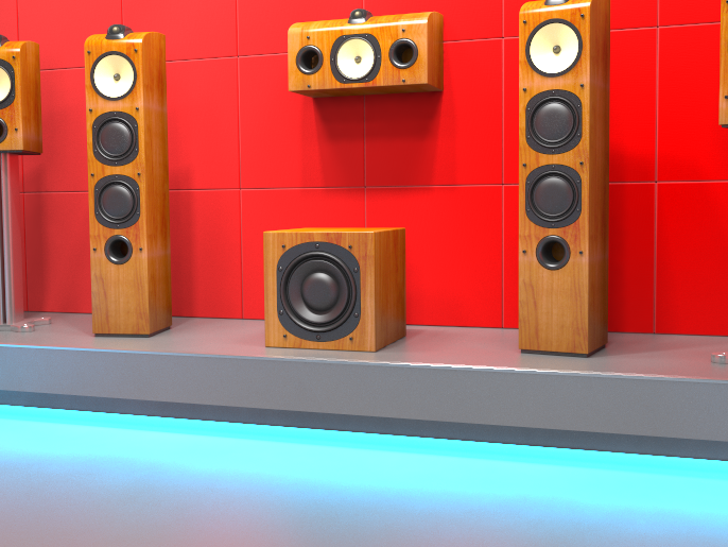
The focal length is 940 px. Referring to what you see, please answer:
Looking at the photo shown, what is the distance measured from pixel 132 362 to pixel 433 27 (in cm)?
148

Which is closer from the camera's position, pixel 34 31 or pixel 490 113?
pixel 490 113

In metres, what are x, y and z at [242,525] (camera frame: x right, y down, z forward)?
(-0.27, 0.55, 2.05)

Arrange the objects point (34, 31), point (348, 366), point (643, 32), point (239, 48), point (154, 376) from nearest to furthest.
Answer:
1. point (348, 366)
2. point (154, 376)
3. point (643, 32)
4. point (239, 48)
5. point (34, 31)

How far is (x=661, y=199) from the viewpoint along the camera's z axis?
10.2ft

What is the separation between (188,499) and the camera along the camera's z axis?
222cm

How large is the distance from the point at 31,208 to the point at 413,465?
2.19 meters

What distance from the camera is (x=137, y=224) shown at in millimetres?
3114

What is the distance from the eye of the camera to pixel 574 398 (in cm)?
246

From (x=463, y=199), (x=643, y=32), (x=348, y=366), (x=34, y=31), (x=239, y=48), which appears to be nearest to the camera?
(x=348, y=366)

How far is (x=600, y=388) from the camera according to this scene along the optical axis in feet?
8.01

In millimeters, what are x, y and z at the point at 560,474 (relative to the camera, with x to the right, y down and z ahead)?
(501, 511, 2428)

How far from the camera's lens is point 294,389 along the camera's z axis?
2708 mm

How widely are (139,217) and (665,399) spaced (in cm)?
174

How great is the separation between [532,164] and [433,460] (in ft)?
2.91

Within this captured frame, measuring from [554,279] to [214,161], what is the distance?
4.90ft

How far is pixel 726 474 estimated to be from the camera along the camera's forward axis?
2428 millimetres

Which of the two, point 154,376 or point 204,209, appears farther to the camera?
point 204,209

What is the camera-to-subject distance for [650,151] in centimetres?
311

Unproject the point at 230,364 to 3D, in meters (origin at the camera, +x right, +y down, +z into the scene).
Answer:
(-0.39, 0.27, 2.77)

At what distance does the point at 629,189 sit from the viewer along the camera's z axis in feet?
10.3

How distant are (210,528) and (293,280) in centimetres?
101

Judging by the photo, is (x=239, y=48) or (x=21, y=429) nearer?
(x=21, y=429)
